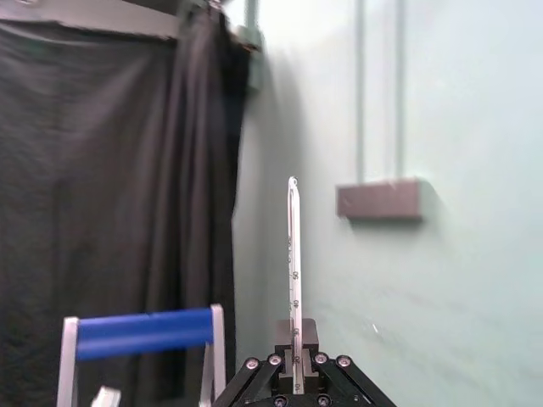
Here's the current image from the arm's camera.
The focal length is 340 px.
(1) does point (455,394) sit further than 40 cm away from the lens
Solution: yes
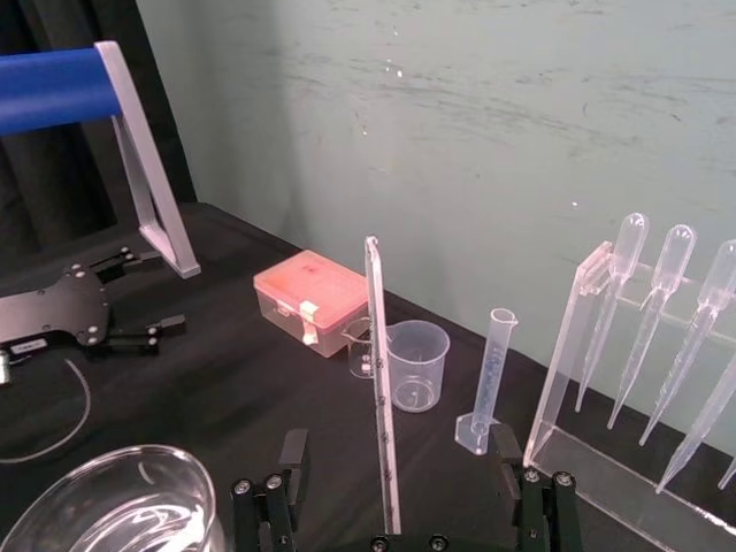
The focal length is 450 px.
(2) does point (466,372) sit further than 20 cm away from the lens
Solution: yes
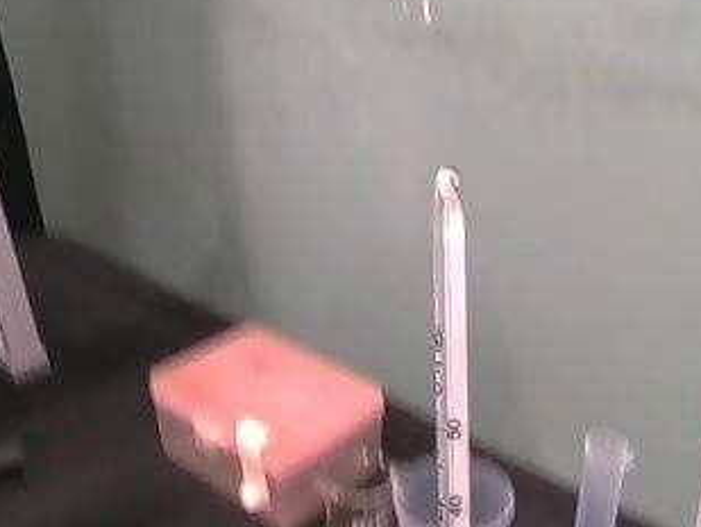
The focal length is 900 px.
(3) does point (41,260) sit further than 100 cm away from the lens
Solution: no
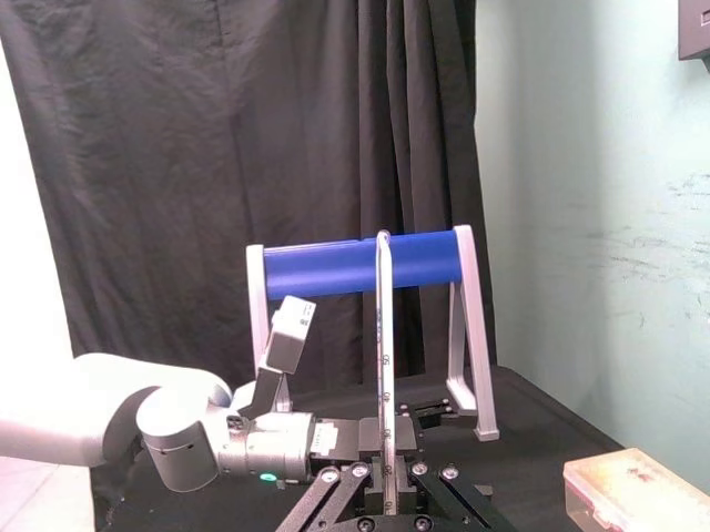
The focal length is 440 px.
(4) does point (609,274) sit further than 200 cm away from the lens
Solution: no
